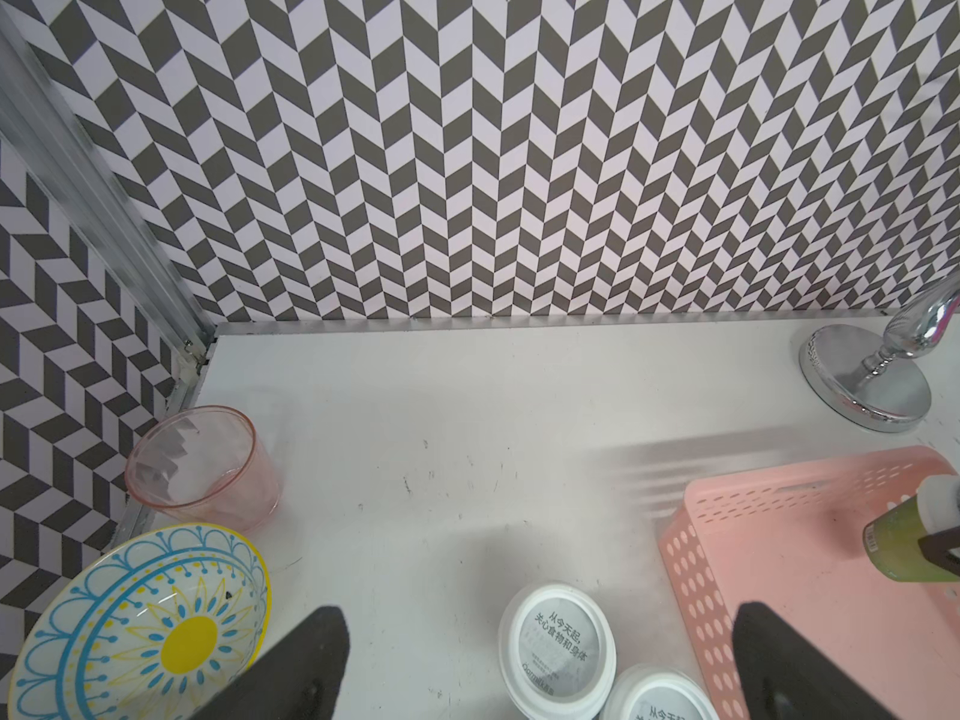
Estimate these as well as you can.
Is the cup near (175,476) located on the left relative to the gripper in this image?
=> yes
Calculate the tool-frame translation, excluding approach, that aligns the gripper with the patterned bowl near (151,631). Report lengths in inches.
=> left by 9.4, down by 6.8
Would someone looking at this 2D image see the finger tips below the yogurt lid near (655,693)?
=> no
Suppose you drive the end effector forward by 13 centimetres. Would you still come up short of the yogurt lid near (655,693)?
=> no
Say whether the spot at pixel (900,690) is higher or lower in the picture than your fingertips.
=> lower
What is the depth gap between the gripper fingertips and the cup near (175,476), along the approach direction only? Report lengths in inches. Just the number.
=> 7.0
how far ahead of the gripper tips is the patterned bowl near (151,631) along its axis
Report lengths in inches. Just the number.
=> 4.1
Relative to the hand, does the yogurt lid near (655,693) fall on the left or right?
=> right
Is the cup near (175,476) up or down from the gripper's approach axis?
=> down
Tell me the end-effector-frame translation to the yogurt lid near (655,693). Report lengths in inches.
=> right by 3.2, down by 6.6, forward by 2.7
